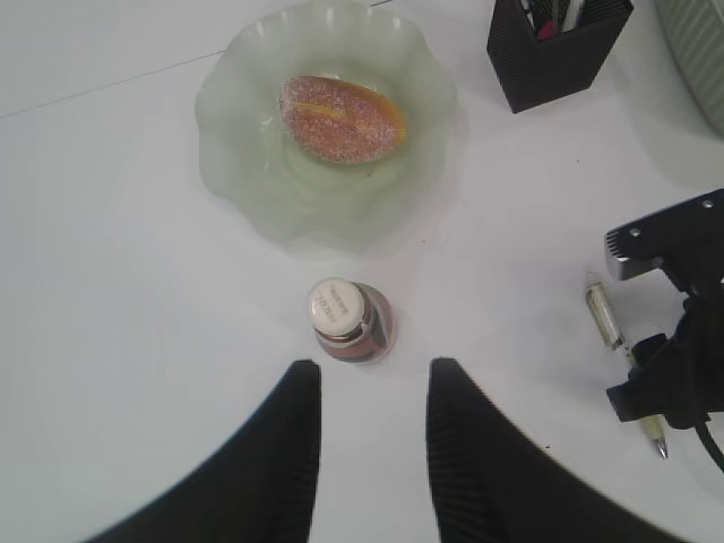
Compute the depth of the plate at column 226, row 146 in camera coordinates.
a) 48 cm
b) 321 cm
c) 90 cm
d) 170 cm
a)

What distance separates the bread at column 343, row 118 from the camera?
a) 27 cm
b) 9 cm
c) 16 cm
d) 45 cm
d)

What is the longest dimension of the bread at column 343, row 118?
a) 20 cm
b) 11 cm
b)

Before I do anything, I need to know how wide the bread at column 343, row 118 is.
a) 15 cm
b) 7 cm
c) 4 cm
d) 10 cm
b)

Find the distance between the pen holder at column 554, row 62 and the camera.
a) 80 cm
b) 149 cm
c) 278 cm
d) 43 cm
d)

Checking: how far is the bread at column 343, row 118 from the coffee at column 350, row 322?
a) 20 cm
b) 35 cm
c) 60 cm
a)

